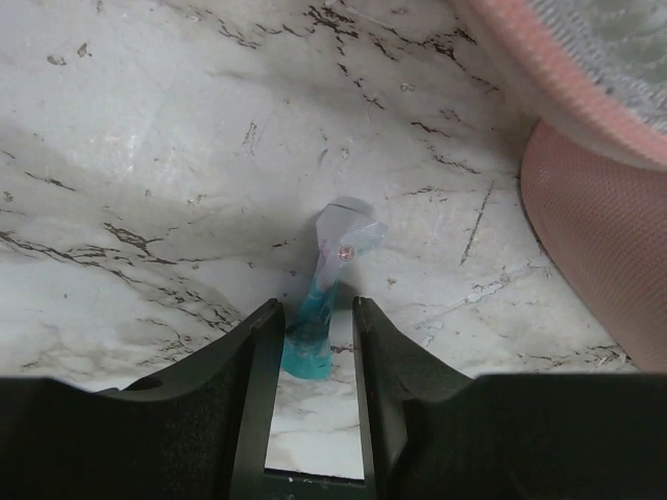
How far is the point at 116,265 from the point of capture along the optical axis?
13.6cm

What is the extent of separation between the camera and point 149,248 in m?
0.14

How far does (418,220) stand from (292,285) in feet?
0.17

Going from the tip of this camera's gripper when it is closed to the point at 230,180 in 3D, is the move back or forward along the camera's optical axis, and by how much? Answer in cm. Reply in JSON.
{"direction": "back", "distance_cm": 2.1}

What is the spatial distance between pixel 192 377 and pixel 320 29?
0.10 meters

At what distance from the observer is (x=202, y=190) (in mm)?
129

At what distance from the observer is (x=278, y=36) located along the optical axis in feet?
0.37

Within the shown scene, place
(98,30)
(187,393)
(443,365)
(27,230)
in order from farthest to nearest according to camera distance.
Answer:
1. (27,230)
2. (98,30)
3. (443,365)
4. (187,393)

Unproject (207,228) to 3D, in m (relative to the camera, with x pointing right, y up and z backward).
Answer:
(-0.043, 0.009, -0.134)

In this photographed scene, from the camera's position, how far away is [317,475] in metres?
0.19

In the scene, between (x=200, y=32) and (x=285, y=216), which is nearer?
(x=200, y=32)

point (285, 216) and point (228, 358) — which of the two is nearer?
point (228, 358)

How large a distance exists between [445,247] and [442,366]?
7.1 centimetres

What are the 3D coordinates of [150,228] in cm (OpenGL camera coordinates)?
(-6.1, 0.9, -13.2)

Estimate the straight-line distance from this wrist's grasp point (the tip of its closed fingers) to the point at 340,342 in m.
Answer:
0.02

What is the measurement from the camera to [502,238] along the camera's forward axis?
0.15 m

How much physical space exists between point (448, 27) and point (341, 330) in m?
0.11

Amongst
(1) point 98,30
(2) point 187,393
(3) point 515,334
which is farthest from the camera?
(3) point 515,334

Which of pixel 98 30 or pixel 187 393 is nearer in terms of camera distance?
pixel 187 393

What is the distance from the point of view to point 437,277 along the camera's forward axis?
0.501 ft

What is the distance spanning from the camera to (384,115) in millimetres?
125

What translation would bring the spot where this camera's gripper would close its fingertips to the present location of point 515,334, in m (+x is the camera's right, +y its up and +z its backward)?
(0.081, -0.015, -0.020)

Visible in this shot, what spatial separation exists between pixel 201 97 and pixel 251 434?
9.2cm

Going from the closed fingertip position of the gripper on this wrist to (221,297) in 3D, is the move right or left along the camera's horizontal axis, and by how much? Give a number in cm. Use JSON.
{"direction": "left", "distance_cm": 3.4}

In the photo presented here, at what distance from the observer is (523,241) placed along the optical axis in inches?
5.90

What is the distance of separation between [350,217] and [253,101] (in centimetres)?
4.6

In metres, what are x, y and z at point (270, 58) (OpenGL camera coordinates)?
(-0.019, 0.056, -0.115)
